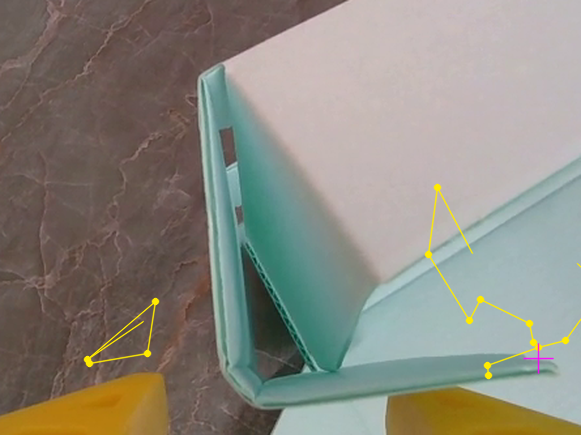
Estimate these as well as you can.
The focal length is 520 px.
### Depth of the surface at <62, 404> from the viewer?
The camera is 7.6 cm from the surface at <62, 404>.

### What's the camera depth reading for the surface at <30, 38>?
18.5 cm from the camera.

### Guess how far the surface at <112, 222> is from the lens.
Approximately 17.2 cm.

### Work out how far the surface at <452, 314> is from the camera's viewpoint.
Its depth is about 17.4 cm.

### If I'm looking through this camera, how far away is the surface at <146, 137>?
About 18.0 cm from the camera.

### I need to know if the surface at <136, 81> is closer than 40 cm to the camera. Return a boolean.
true

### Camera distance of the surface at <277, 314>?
Roughly 17.1 cm.

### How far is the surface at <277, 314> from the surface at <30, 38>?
13.6 cm

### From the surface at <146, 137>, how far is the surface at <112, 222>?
3.3 cm

